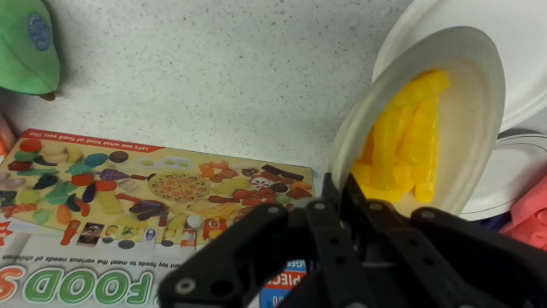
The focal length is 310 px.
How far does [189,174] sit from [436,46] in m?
0.234

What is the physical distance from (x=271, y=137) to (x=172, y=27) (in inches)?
5.35

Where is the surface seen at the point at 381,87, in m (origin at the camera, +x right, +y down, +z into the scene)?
(0.047, -0.029, 0.138)

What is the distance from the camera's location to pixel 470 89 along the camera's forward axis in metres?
0.179

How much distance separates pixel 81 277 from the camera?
0.711 ft

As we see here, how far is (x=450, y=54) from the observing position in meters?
0.148

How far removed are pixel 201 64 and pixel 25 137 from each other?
0.177 m

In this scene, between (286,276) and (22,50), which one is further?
(286,276)

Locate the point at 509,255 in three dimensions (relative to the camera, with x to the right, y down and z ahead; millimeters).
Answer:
(71, 31, 96)

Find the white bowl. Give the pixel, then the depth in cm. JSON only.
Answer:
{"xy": [468, 107], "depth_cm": 19.0}

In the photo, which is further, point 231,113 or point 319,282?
point 231,113

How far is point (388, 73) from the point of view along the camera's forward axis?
13.7cm

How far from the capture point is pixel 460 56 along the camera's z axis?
0.504 ft

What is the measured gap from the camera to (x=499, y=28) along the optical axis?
0.796ft

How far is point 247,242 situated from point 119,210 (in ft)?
0.637

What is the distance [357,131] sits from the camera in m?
0.143

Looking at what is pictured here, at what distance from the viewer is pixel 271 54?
0.251 meters

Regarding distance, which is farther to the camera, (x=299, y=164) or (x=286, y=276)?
(x=299, y=164)
